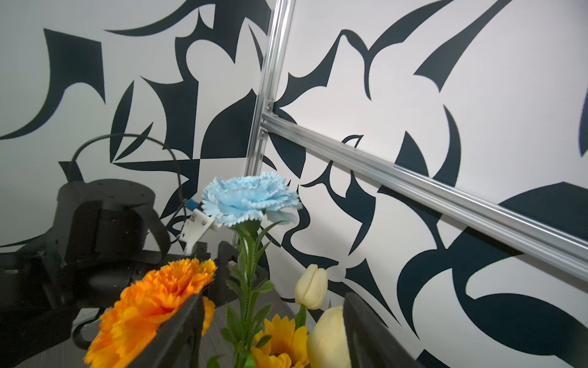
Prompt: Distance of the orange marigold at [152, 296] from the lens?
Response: Approximately 12.6 cm

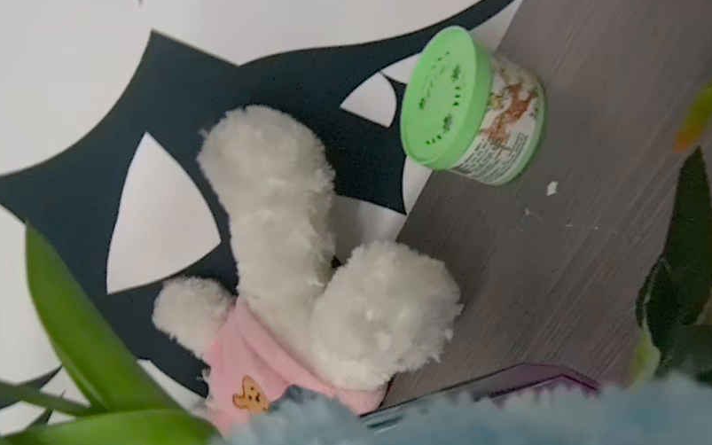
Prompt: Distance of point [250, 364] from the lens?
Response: Approximately 40.6 cm

